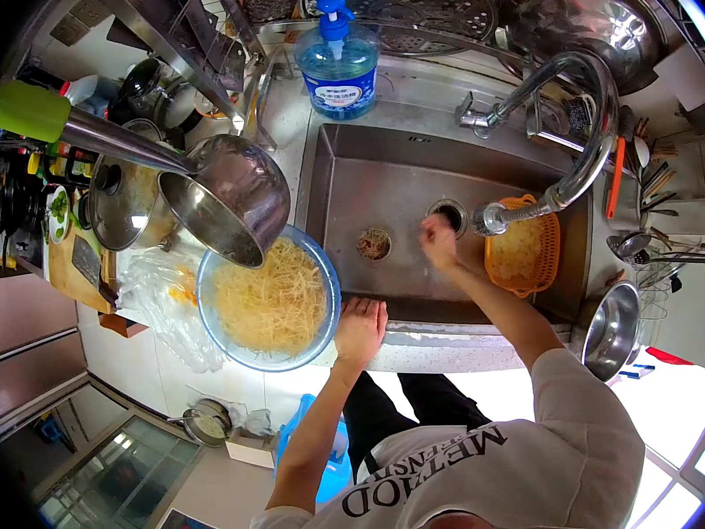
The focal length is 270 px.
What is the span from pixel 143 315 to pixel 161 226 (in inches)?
8.55

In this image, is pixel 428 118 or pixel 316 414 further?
pixel 428 118

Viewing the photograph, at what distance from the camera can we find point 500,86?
412mm

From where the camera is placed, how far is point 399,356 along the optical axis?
1.618 ft

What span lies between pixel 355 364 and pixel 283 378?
1089 millimetres

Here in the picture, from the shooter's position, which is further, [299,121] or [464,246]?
[464,246]

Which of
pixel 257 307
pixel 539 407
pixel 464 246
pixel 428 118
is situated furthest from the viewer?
pixel 464 246

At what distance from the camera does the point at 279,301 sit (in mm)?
381

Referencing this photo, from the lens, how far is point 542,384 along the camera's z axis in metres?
0.239

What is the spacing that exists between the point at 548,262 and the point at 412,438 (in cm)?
56.4

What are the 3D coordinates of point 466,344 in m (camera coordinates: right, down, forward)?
(0.224, 0.160, 0.489)

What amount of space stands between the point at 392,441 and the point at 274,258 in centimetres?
43.6

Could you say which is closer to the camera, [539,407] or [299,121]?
[539,407]

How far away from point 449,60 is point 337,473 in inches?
53.29

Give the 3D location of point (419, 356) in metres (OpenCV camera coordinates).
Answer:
(0.127, 0.178, 0.490)

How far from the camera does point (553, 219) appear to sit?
560 mm

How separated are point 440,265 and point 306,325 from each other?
0.939ft

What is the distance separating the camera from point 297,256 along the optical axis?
424 millimetres

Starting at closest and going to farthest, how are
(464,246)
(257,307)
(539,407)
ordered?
(539,407)
(257,307)
(464,246)

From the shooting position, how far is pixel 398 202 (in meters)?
0.657

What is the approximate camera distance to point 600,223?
0.457m

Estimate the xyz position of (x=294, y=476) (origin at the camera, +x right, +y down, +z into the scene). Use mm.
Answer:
(-91, 316, 304)

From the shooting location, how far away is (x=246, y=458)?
110.9 cm
